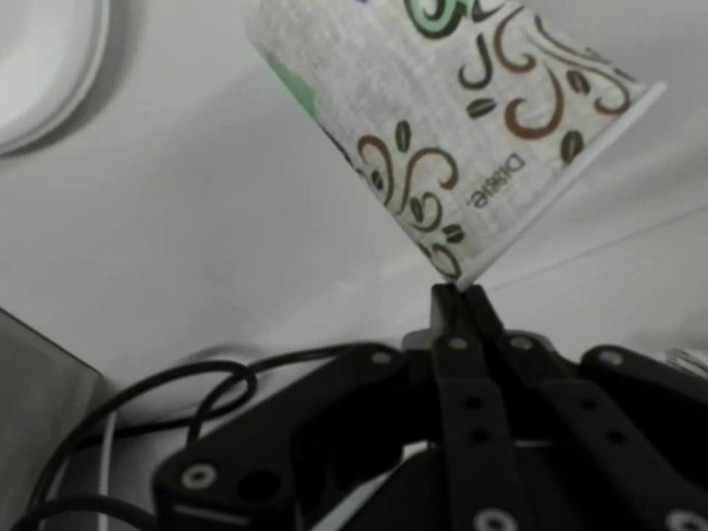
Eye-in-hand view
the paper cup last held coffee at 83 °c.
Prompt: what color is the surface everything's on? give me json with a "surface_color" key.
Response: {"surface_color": "white"}

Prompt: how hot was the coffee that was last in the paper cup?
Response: the coffee was at 83 °c.

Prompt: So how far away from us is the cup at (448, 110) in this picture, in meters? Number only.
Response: 0.15

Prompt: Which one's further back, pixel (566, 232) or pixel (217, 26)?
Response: pixel (566, 232)

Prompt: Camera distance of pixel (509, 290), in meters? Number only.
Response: 0.40

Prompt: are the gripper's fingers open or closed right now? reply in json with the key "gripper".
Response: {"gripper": "closed"}

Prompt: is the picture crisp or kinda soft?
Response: it's a bit soft and blurry overall.

